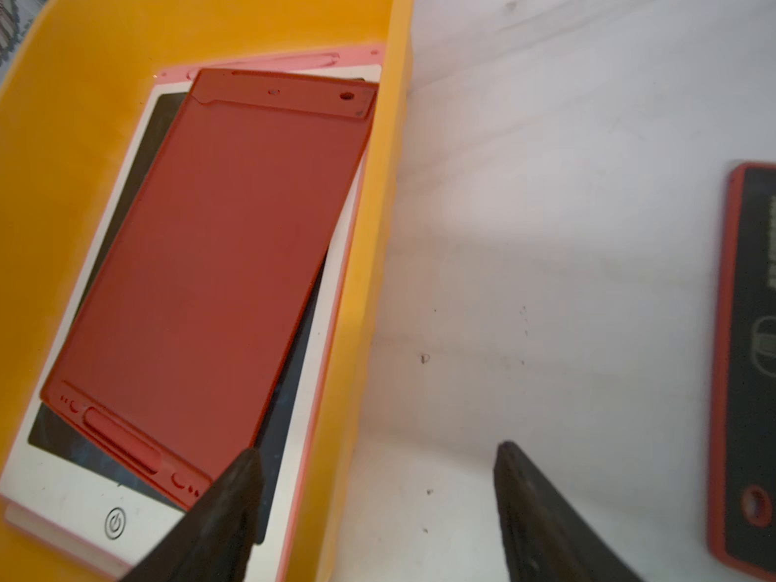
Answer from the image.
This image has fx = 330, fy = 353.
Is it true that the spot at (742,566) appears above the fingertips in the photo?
No.
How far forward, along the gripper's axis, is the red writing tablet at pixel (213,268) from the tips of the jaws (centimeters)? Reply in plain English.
Along where the gripper points, the separation between its tips and the red writing tablet at pixel (213,268) is 9.9 cm.
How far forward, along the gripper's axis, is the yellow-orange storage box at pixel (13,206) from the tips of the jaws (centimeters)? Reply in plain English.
Along where the gripper points, the separation between its tips and the yellow-orange storage box at pixel (13,206) is 11.9 cm.
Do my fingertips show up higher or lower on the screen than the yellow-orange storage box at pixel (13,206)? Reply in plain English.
The fingertips are lower in the photo.
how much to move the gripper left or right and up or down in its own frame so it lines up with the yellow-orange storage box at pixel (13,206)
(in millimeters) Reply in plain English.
The sideways and vertical offset from the gripper's axis to the yellow-orange storage box at pixel (13,206) is 204 mm to the left and 42 mm up.
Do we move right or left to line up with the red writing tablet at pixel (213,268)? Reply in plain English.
To line up with the red writing tablet at pixel (213,268), the gripper must shift left.
